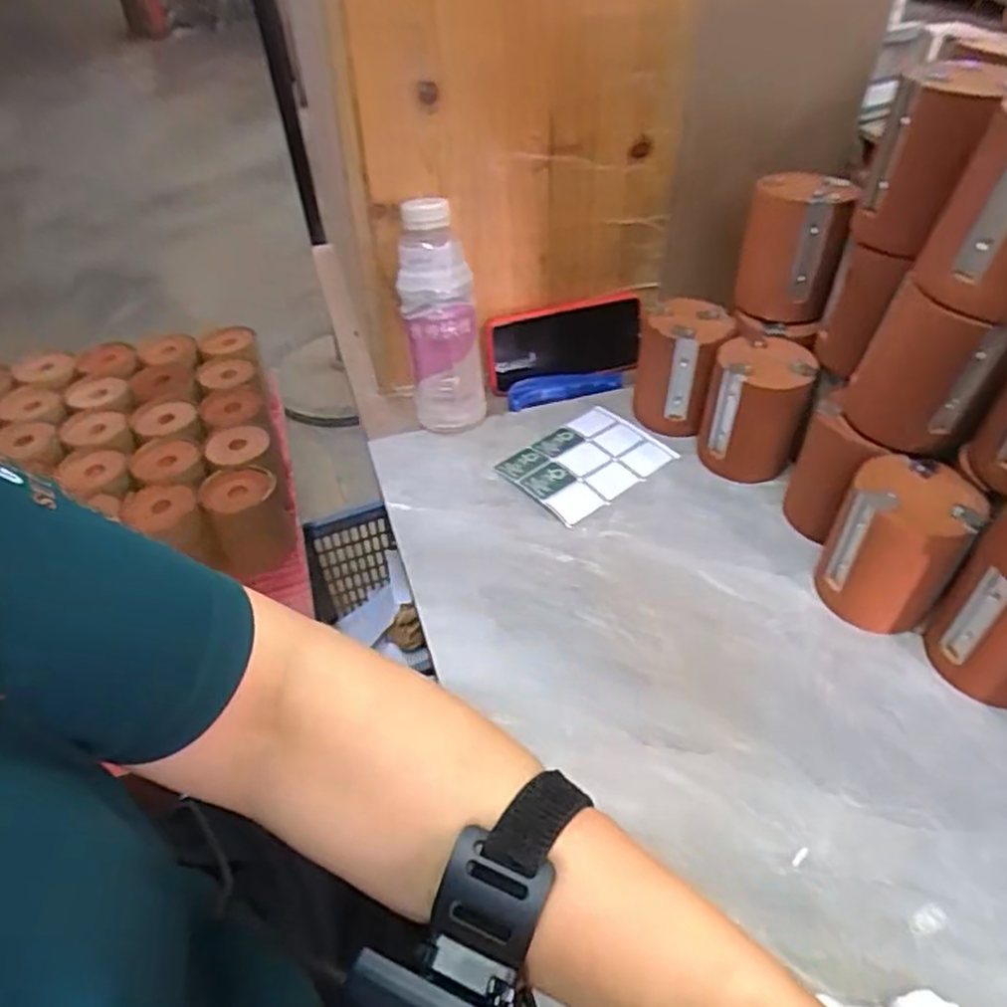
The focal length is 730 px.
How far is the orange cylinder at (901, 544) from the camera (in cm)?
50.3
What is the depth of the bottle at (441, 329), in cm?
64.2
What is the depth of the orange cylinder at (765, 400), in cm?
61.7
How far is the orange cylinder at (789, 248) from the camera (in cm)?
61.5
